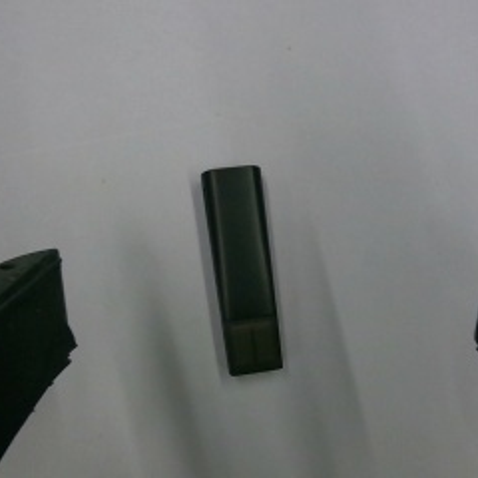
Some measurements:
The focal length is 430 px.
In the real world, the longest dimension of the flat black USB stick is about 6.2 cm.
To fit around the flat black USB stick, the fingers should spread 1.7 cm.
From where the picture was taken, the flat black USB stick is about 13.0 cm away.
